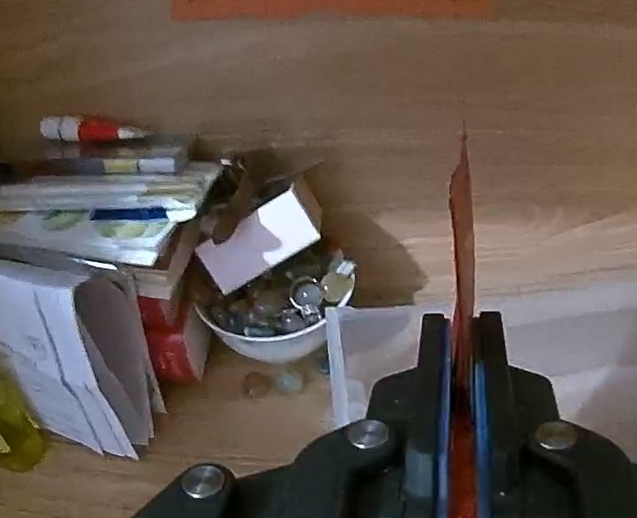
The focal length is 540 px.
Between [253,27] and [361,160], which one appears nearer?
[253,27]

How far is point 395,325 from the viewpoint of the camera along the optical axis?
298 mm

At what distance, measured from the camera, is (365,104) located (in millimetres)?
343

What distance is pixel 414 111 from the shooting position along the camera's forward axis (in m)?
0.344

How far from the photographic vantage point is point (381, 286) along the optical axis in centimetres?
42.3

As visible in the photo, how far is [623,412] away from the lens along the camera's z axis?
0.297m

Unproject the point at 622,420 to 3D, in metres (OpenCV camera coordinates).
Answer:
(0.187, 0.110, 0.293)

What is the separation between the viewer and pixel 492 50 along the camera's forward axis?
0.316 meters

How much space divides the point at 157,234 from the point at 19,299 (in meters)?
0.082

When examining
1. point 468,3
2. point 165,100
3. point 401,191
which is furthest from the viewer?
point 401,191

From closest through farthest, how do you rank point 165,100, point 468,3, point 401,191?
1. point 468,3
2. point 165,100
3. point 401,191

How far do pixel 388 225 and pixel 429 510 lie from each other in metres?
0.334

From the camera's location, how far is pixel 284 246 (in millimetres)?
319

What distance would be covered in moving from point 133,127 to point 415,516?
33.8 centimetres

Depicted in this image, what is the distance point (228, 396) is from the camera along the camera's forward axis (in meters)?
0.349

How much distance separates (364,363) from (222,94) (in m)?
0.194

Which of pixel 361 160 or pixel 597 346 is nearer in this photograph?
pixel 597 346

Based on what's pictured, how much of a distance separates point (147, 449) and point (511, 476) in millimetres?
295

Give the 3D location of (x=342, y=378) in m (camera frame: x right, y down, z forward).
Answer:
(0.010, 0.057, 0.255)

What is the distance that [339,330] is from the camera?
0.292m

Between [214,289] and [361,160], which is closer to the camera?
[214,289]

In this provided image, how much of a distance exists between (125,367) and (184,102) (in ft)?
0.571

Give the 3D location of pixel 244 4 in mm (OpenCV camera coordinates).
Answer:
(-53, -155, 308)
